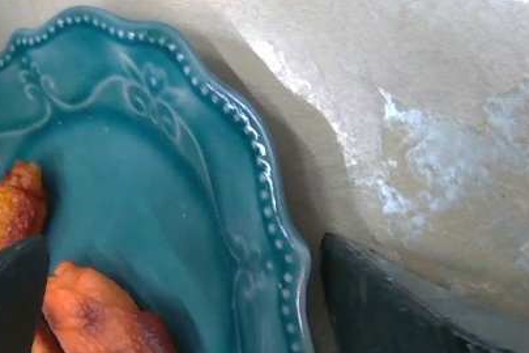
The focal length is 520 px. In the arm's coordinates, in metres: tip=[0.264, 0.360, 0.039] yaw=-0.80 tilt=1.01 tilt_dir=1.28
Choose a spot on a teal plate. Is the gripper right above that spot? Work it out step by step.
Teal plate: at (157, 160)
Going straight down, the gripper lands at: (216, 239)
Gap right in the picture ≈ -0.026 m
Gap up in the picture ≈ 0.025 m
Picture right, in the arm's axes = (cos(yaw), sin(yaw)) = (cos(-0.80), sin(-0.80)) = (0.697, -0.717)
Picture up, in the arm's axes = (-sin(yaw), cos(yaw)) = (0.717, 0.697)
Move = gap right · picture right + gap up · picture up = -0.026 · (0.697, -0.717) + 0.025 · (0.717, 0.697) = (0.000, 0.036) m
Goal = tip + move = (0.264, 0.360) + (0.000, 0.036) = (0.264, 0.396) m
Length of the move = √(0.000² + 0.036²) = 0.036 m
Lined up (within 0.02 m)? 0.036 ≥ 0.02, so no
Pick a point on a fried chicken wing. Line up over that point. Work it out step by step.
Fried chicken wing: at (119, 343)
Going straight down, the gripper lands at: (216, 239)
Gap right in the picture ≈ -0.030 m
Gap up in the picture ≈ -0.037 m
Picture right, in the arm's axes = (cos(yaw), sin(yaw)) = (cos(-0.80), sin(-0.80)) = (0.697, -0.717)
Picture up, in the arm's axes = (-sin(yaw), cos(yaw)) = (0.717, 0.697)
Move = gap right · picture right + gap up · picture up = -0.030 · (0.697, -0.717) + (-0.037) · (0.717, 0.697) = (-0.047, -0.004) m
Goal = tip + move = (0.264, 0.360) + (-0.047, -0.004) = (0.217, 0.356) m
Length of the move = √((-0.047)² + (-0.004)²) = 0.047 m
Lined up before the move (within 0.02 m)? 0.047 ≥ 0.02, so no
